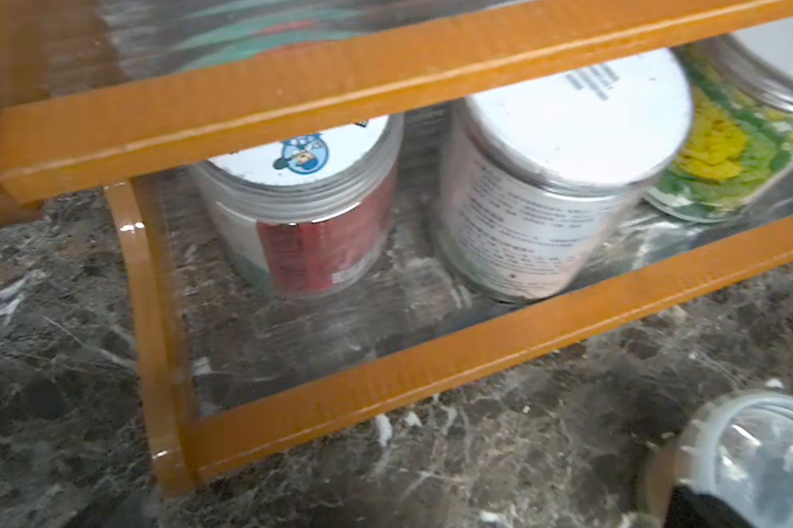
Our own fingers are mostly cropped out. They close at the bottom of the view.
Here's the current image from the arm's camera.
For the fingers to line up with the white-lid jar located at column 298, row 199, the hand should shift 3.6 centimeters to the left.
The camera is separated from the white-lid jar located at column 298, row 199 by 18.2 centimeters.
